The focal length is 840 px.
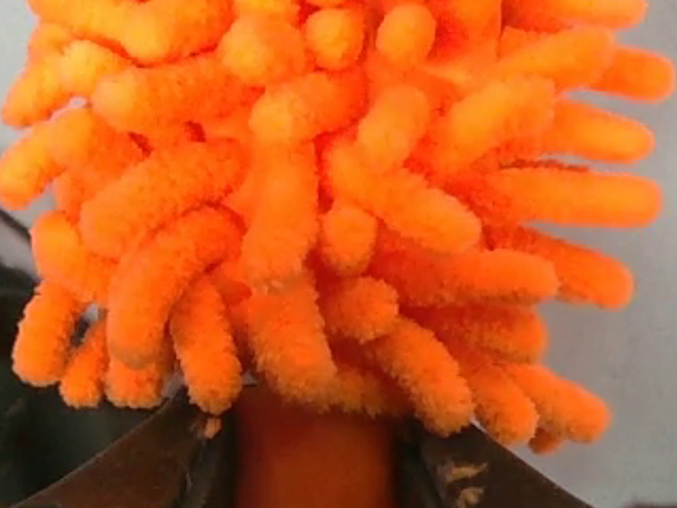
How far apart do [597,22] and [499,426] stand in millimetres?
57

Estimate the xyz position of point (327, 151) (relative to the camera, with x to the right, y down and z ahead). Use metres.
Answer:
(-0.001, -0.013, 0.107)

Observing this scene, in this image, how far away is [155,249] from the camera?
10.4cm

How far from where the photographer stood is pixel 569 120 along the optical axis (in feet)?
0.38

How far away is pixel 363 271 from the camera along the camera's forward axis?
0.356ft

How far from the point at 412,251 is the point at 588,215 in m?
0.03

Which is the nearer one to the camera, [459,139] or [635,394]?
[459,139]

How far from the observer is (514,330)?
0.11 metres

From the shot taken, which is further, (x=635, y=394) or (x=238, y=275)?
(x=635, y=394)

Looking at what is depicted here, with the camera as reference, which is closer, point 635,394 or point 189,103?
point 189,103

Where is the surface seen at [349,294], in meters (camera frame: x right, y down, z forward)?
(0.001, 0.005, 0.106)

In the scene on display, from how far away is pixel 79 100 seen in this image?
0.367 feet

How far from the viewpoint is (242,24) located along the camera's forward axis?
10.3 cm

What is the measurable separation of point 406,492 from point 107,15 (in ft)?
0.23

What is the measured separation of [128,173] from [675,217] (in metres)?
0.19

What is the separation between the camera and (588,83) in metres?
0.11

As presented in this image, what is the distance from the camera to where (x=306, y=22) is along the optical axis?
0.349 feet

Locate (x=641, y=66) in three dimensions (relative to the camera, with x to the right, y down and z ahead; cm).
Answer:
(4.3, -2.6, 12.0)

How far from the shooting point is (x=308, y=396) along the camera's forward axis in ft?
0.34

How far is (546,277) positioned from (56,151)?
0.213 ft

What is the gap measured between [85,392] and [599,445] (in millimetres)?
170
